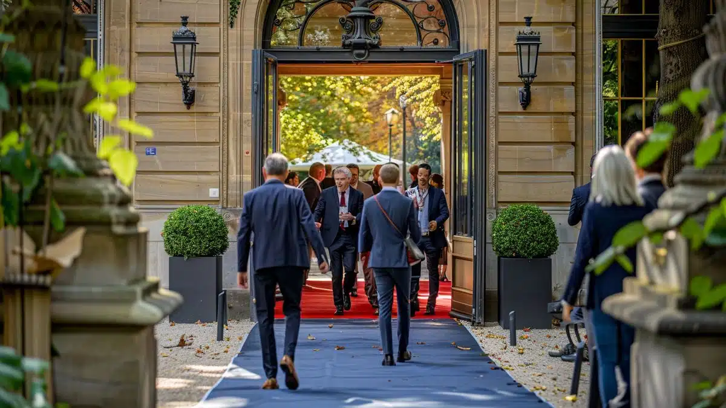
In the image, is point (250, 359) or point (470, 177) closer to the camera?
point (250, 359)

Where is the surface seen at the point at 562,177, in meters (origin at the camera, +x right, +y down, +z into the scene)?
(2.66, -0.35, 13.45)

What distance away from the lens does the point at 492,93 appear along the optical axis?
13375 millimetres

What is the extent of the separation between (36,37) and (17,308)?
55.8 inches

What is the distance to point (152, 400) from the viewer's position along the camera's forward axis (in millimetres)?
5340

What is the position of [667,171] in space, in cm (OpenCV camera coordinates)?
(345, -37, 1146)

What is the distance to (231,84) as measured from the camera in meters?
13.5

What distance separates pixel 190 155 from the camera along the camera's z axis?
13.5m

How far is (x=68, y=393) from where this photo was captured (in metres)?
4.96

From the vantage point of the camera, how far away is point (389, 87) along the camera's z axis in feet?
127

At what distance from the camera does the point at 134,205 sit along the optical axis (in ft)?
43.7

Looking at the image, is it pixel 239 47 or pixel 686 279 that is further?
pixel 239 47

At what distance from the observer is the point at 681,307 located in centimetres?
455

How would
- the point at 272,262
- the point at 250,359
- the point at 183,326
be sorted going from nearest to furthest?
the point at 272,262, the point at 250,359, the point at 183,326

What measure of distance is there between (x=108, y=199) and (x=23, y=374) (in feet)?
3.40

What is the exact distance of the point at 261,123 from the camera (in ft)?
41.9

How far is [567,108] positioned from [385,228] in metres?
4.69

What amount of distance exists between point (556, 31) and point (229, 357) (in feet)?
21.1

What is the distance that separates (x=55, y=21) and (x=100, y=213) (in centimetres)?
102

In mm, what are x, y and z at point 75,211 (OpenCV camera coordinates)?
(-1425, 39, 5012)

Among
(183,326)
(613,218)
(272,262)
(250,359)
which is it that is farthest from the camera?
(183,326)

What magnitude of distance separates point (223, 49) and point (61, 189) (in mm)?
8635
